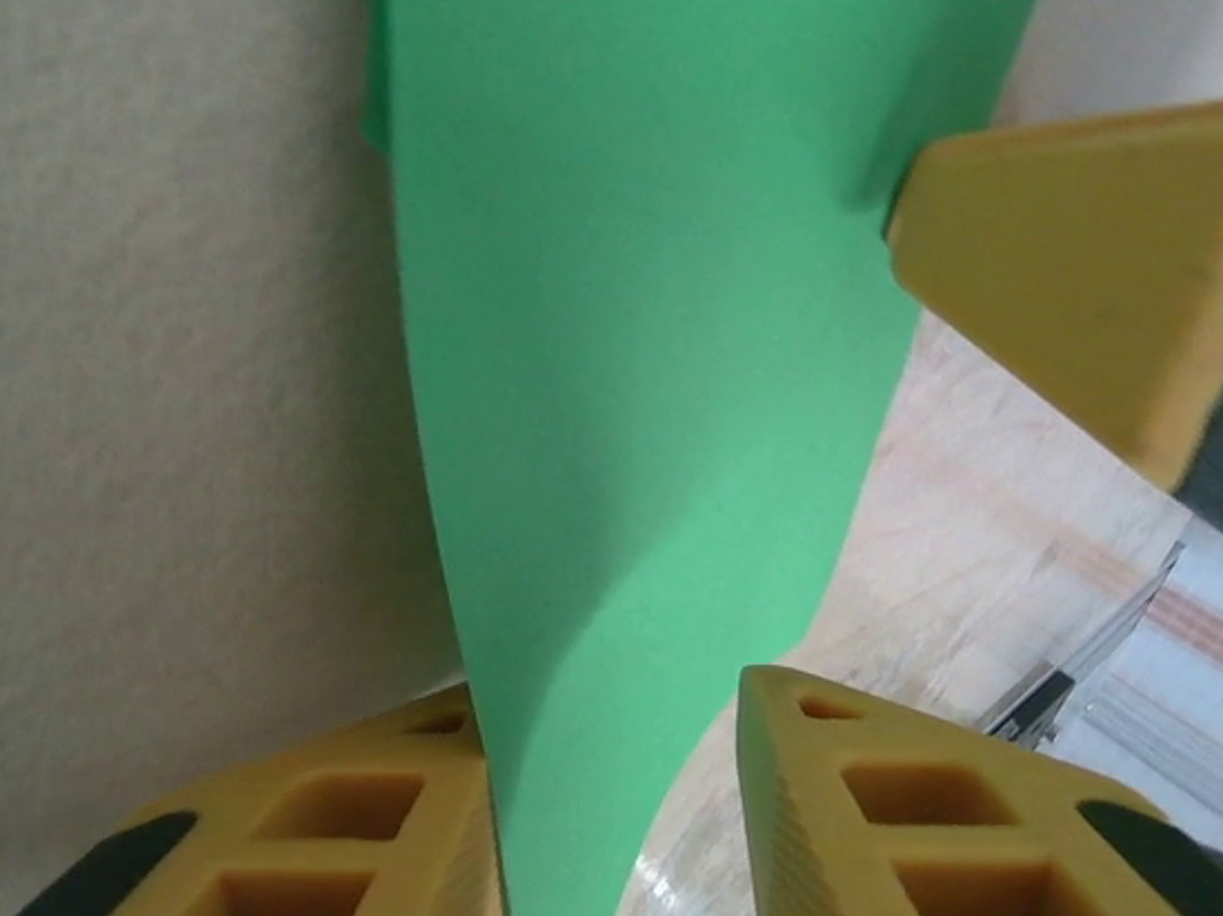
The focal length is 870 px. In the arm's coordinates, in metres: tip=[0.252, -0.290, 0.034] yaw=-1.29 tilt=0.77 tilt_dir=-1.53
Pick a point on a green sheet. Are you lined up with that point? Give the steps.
Green sheet: at (674, 74)
Spot straight below the gripper: (547, 633)
Offset right in the image ≈ 0.019 m
Offset up in the image ≈ 0.060 m
Image right, in the arm's axes = (cos(yaw), sin(yaw)) = (cos(-1.29), sin(-1.29)) = (0.277, -0.961)
Image up, in the arm's axes = (-sin(yaw), cos(yaw)) = (0.961, 0.277)
Move = offset right × image right + offset up × image up = 0.019 × (0.277, -0.961) + 0.060 × (0.961, 0.277) = (0.063, -0.002) m
Target = tip + move = (0.252, -0.290) + (0.063, -0.002) = (0.315, -0.292) m
Length of the move = √(0.063² + (-0.002)²) = 0.063 m
Lined up (within 0.02 m)? 0.063 ≥ 0.02, so no
